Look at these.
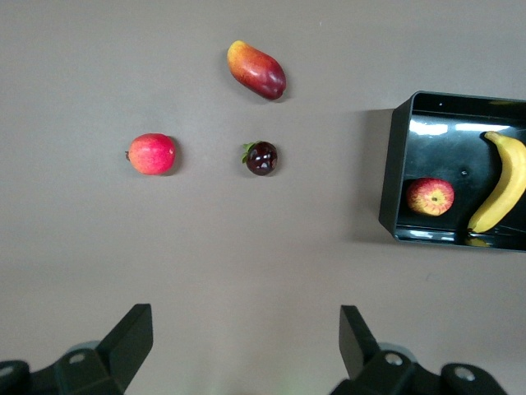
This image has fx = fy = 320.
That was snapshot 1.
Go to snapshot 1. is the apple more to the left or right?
right

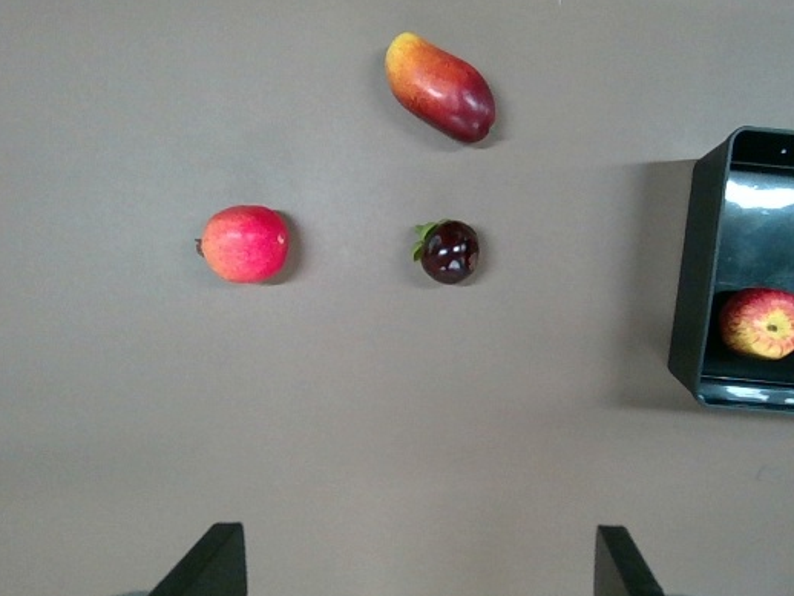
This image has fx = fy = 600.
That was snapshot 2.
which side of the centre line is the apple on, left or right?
right

